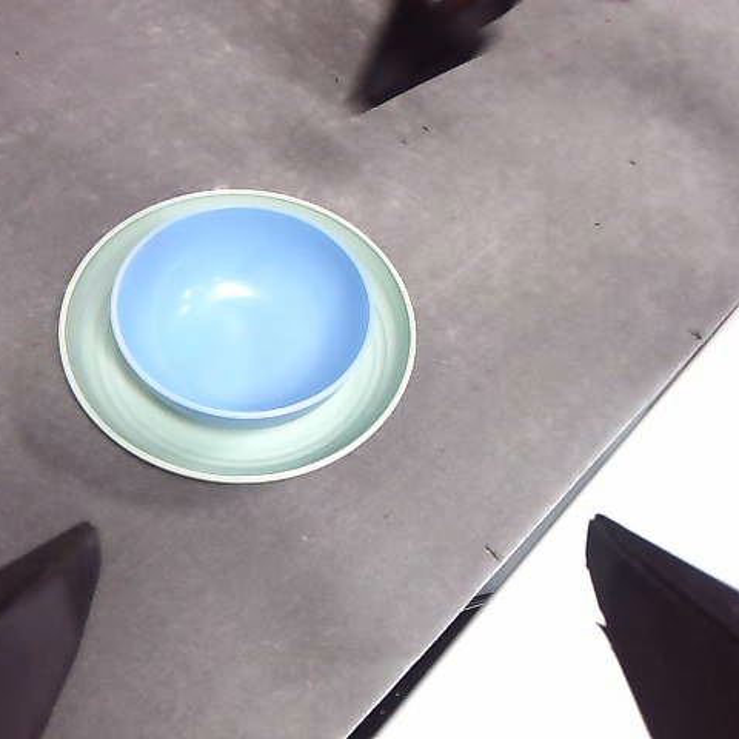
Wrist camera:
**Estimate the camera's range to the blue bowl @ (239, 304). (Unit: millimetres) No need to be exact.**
426 mm

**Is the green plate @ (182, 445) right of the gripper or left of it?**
left

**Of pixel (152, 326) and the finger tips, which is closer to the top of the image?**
pixel (152, 326)

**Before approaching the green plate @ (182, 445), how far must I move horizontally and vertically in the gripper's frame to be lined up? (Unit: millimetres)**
87 mm to the left, 95 mm down

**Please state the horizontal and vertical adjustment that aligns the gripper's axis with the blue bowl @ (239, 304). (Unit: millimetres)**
66 mm to the left, 40 mm down

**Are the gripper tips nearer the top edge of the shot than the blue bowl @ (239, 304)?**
no

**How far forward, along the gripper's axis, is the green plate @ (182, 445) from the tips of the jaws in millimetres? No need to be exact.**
225 mm

